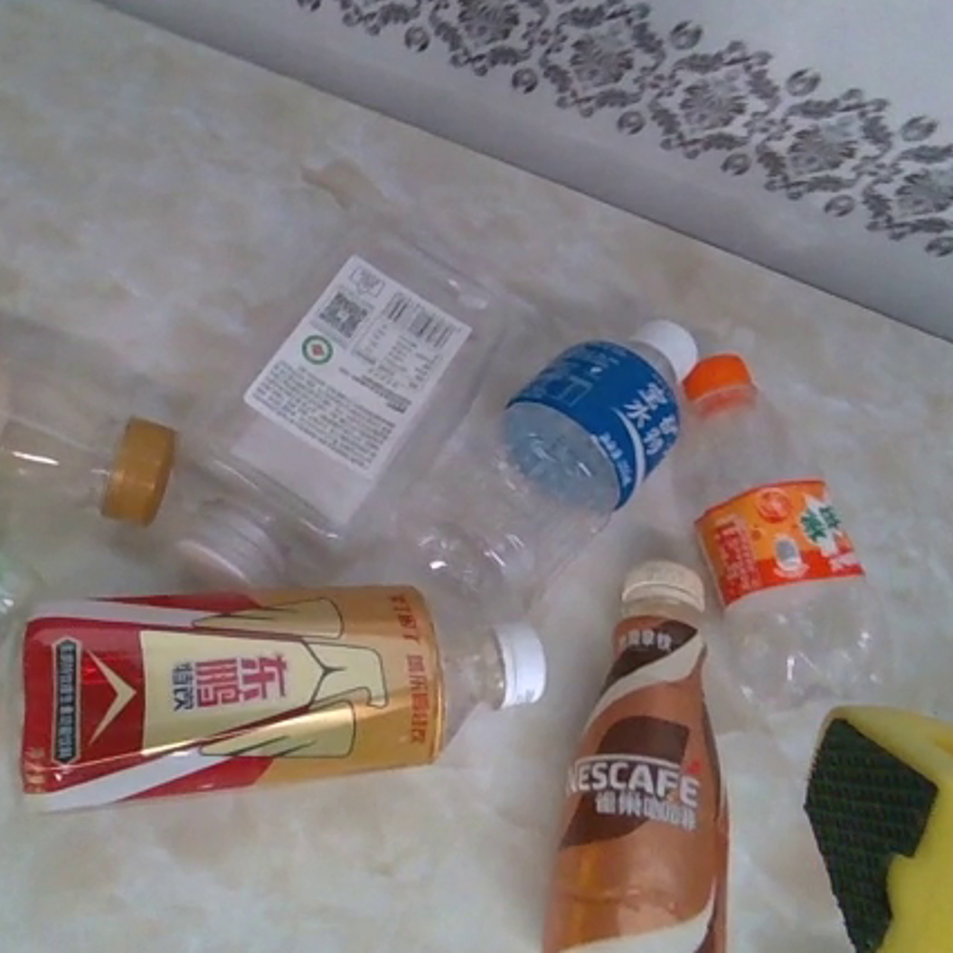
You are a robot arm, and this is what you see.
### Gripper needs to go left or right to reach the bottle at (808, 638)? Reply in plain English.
It's right for the bottle at (808, 638).

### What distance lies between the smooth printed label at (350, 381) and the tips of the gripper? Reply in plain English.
263 mm, roughly.

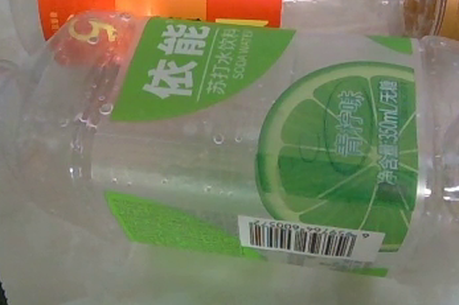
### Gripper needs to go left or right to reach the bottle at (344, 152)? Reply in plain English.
It's right for the bottle at (344, 152).

